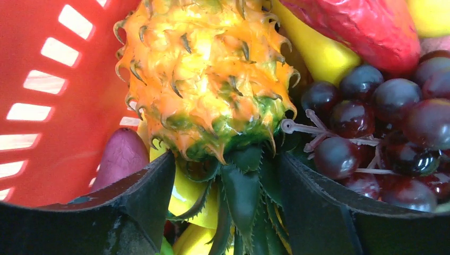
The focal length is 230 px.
which way to nudge the arm for the red basket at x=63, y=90, left or right
Answer: left
how far ahead of the gripper tips is the red basket along its axis
[inches]
Answer: 0.3
